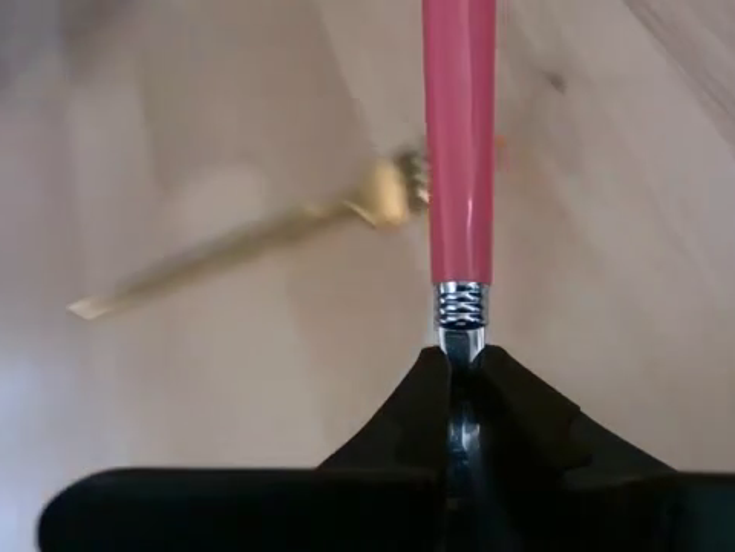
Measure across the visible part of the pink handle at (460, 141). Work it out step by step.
Physical size ≈ 1.4 cm
Endpoints: (427, 141), (493, 141)
Size in the image = 493 − 427 = 66 px
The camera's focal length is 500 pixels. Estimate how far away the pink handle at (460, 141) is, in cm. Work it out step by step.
Depth = focal length × physical size ÷ size in the image = 500 × 1.4 ÷ 66 = 10.6 cm
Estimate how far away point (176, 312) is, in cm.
19.1
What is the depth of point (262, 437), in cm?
16.4
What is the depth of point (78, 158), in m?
0.236
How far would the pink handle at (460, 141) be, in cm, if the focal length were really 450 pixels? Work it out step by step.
Depth = focal length × physical size ÷ size in the image = 450 × 1.4 ÷ 66 = 9.5 cm
